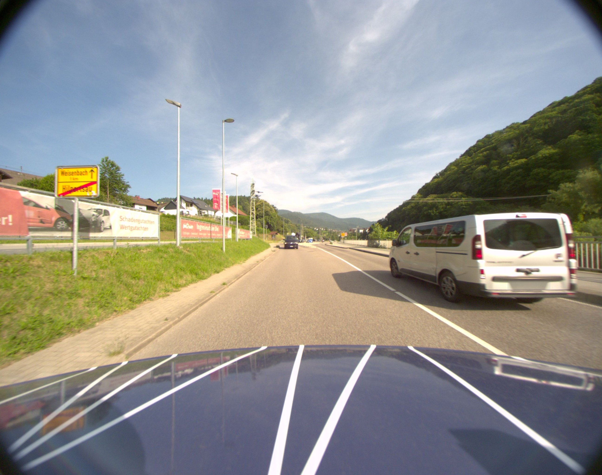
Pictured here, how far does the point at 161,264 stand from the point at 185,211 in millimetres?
78687

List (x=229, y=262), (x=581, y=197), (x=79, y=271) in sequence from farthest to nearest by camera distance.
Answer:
(x=581, y=197) > (x=229, y=262) > (x=79, y=271)

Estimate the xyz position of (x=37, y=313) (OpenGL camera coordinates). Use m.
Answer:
(-4.17, -1.16, -3.32)

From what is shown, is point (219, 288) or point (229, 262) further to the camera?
point (229, 262)

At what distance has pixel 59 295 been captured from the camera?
385 cm

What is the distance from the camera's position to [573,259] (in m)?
2.77

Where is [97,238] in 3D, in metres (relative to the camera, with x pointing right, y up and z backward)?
(-5.33, 0.04, -5.50)

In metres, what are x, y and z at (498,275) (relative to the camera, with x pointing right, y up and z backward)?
(3.26, -0.59, -3.51)

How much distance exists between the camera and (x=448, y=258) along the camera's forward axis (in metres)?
4.71

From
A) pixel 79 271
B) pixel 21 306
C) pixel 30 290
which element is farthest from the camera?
pixel 79 271

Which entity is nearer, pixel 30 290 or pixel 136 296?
pixel 30 290

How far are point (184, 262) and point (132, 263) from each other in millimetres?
2057

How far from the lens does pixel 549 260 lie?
2889 millimetres

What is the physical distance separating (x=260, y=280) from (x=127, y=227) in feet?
15.3

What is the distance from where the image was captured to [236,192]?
61.1ft

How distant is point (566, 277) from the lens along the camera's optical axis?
2798 mm

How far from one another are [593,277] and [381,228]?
26.9 meters

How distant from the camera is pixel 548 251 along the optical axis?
9.29ft

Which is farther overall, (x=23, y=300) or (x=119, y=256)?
(x=119, y=256)

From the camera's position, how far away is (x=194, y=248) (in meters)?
10.1

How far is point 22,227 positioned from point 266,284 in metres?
5.76

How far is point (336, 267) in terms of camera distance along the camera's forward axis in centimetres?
1187

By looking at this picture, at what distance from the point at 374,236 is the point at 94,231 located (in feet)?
94.5
